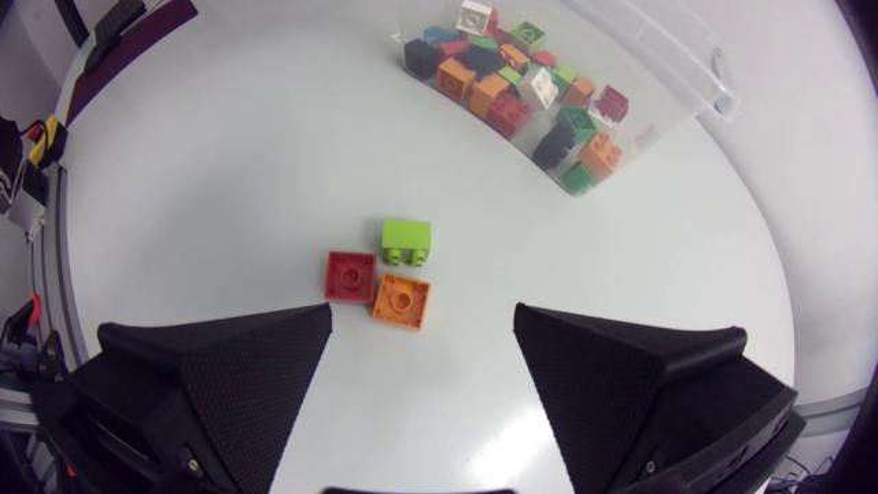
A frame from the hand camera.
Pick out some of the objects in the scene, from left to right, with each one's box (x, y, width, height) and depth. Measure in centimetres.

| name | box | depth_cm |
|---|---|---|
| red toy block | [324, 251, 52, 54] | 20.4 |
| orange toy block | [373, 273, 56, 56] | 19.8 |
| lime green toy block | [381, 220, 50, 46] | 19.9 |
| clear plastic bin | [401, 0, 338, 195] | 17.4 |
| orange toy block | [436, 58, 40, 44] | 26.2 |
| red toy block | [438, 41, 31, 19] | 23.6 |
| white toy block | [457, 0, 36, 36] | 18.8 |
| orange toy block | [469, 74, 40, 45] | 24.9 |
| red toy block | [486, 92, 45, 47] | 25.1 |
| orange toy block | [499, 44, 31, 27] | 19.6 |
| lime green toy block | [509, 21, 37, 35] | 17.3 |
| white toy block | [516, 67, 42, 43] | 20.5 |
| red toy block | [531, 49, 26, 20] | 17.7 |
| lime green toy block | [554, 64, 24, 31] | 17.6 |
| lime green toy block | [556, 107, 42, 36] | 19.8 |
| orange toy block | [561, 77, 34, 30] | 17.9 |
| lime green toy block | [561, 162, 36, 31] | 24.3 |
| orange toy block | [578, 130, 43, 50] | 20.7 |

